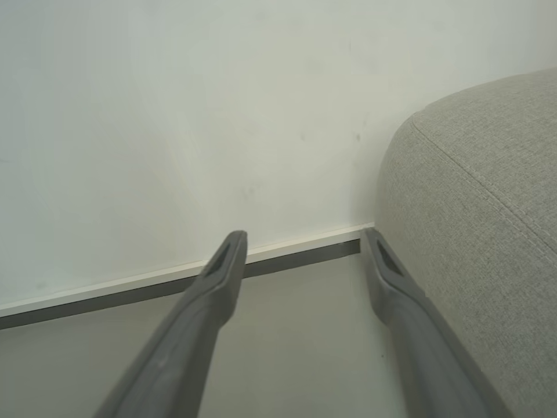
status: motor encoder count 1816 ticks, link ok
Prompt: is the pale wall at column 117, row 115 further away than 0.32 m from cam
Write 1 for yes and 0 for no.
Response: 1

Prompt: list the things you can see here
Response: a pale wall with a baseboard, a grey floor, a grey fabric-covered piece of furniture and two gripper fingers.

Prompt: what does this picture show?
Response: it shows a gripper's two fingers pointing at the bottom of a pale wall, with a rounded grey upholstered piece on the right.

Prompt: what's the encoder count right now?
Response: the encoder count is 1816 ticks.

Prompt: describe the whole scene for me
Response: a gripper's two grey fingers reach in from the bottom over a smooth grey floor. behind them is a pale wall with a few faint marks, a light baseboard and a dark strip along its base. a rounded piece of grey upholstered furniture fills the right side.

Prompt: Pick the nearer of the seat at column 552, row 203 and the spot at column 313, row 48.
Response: The seat at column 552, row 203.

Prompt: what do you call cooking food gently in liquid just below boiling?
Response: simmering

